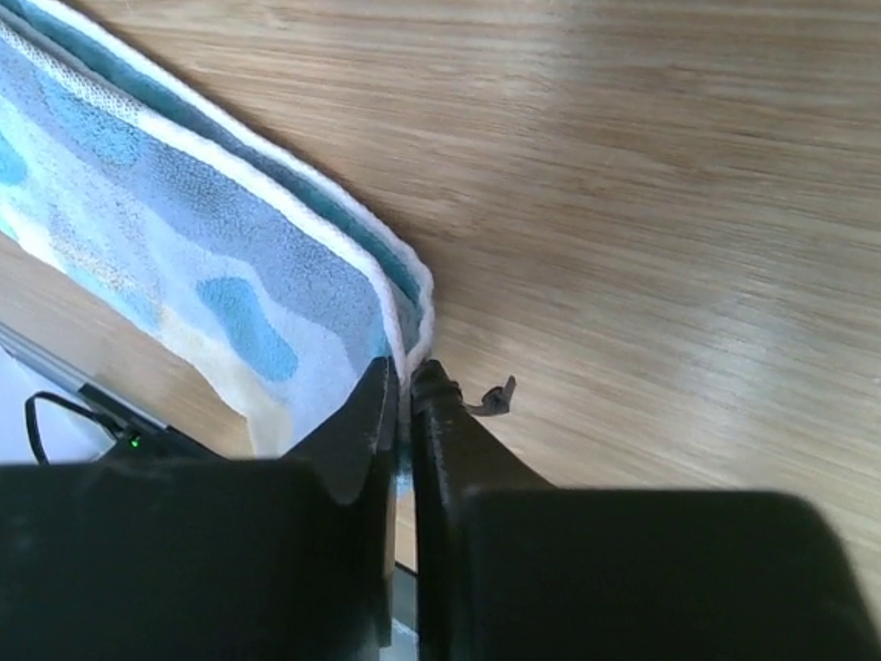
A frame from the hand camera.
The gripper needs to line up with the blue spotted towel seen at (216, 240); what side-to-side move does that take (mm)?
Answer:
Roughly 60 mm left for the blue spotted towel seen at (216, 240).
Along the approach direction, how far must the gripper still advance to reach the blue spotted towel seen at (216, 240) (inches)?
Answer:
2.0 in in the pointing direction.
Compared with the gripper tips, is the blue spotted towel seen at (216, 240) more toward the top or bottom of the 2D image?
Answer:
The blue spotted towel seen at (216, 240) is nearer the top of the 2D image than the gripper tips.
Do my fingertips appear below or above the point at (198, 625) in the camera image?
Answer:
In the camera image, the fingertips are above the point at (198, 625).
